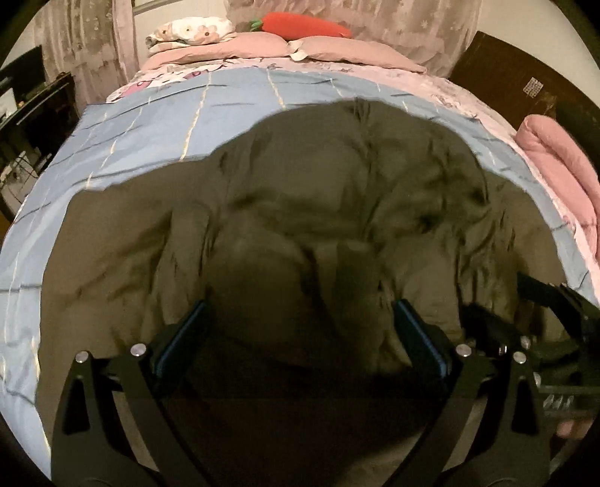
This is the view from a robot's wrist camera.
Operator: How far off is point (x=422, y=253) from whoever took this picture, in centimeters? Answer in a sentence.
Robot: Point (x=422, y=253) appears at a camera distance of 15 cm.
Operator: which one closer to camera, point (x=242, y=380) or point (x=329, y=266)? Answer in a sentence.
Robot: Comparing point (x=242, y=380) with point (x=329, y=266), the nearer to the camera is point (x=242, y=380).
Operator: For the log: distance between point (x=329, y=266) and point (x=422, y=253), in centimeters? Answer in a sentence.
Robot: Measured point to point, point (x=329, y=266) and point (x=422, y=253) are 7 cm apart.
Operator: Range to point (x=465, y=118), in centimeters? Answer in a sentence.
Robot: In camera coordinates, point (x=465, y=118) has a depth of 52 cm.
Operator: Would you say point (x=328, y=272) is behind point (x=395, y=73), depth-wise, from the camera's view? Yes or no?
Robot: no
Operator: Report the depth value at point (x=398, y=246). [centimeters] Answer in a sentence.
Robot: Point (x=398, y=246) is at a depth of 15 cm.
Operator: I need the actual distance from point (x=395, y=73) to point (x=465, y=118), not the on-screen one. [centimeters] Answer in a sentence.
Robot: The distance from point (x=395, y=73) to point (x=465, y=118) is 44 cm.
